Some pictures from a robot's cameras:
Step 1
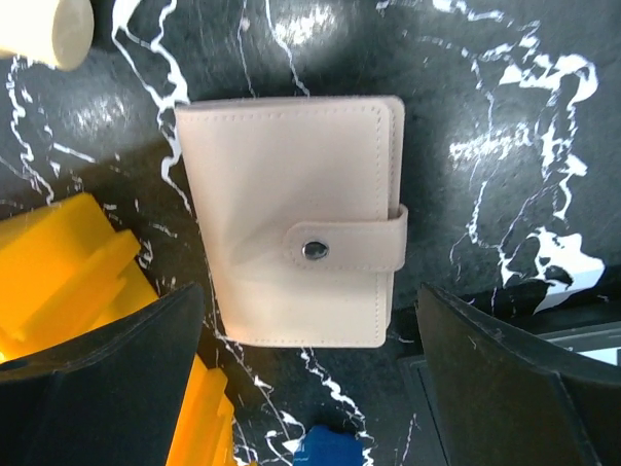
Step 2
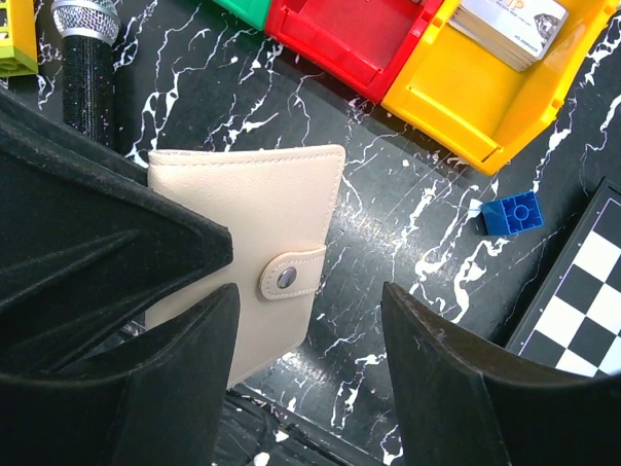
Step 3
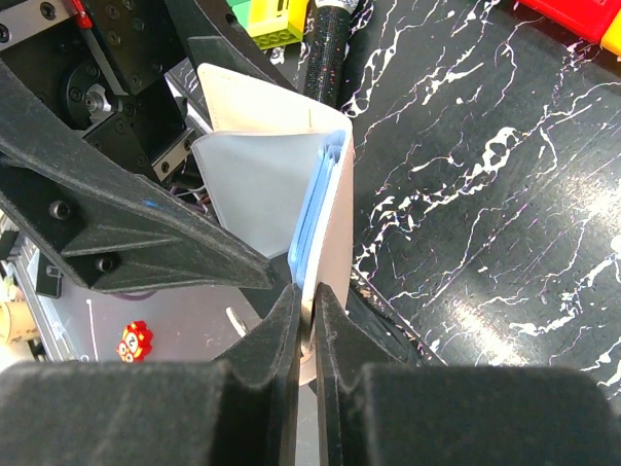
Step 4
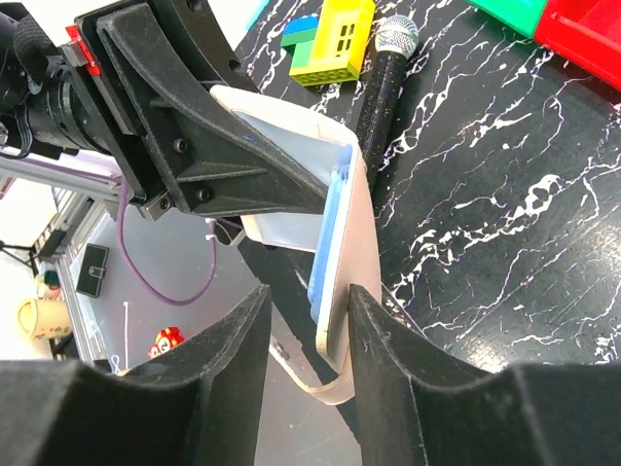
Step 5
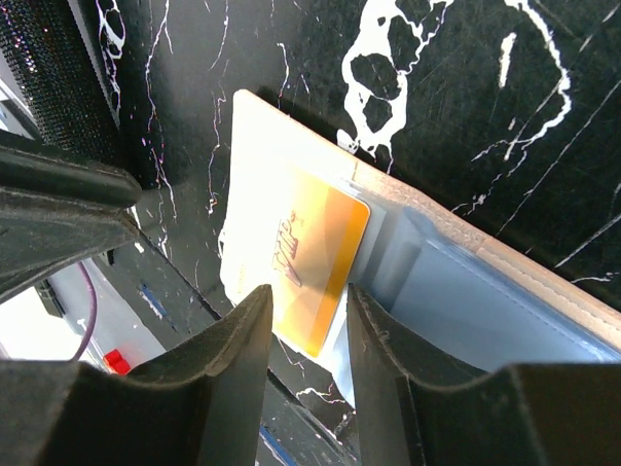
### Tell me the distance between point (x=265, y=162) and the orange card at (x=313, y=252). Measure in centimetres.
3.8 centimeters.

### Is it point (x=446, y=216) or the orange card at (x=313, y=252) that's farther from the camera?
The orange card at (x=313, y=252).

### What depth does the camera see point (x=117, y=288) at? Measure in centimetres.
40.5 centimeters.

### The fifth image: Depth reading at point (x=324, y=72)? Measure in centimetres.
12.6 centimeters.

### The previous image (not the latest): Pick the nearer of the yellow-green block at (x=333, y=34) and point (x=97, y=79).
Point (x=97, y=79).

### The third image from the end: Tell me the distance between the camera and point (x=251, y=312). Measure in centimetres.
51.6 centimeters.

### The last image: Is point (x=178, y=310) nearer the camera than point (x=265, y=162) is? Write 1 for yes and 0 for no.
0

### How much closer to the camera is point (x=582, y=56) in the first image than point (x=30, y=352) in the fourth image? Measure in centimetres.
215.1 centimeters.

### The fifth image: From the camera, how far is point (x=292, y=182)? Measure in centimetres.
14.6 centimeters.

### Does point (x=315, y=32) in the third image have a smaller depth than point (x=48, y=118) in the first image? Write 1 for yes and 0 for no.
0

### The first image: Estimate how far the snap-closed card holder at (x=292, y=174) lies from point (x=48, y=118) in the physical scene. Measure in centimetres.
10.3 centimeters.

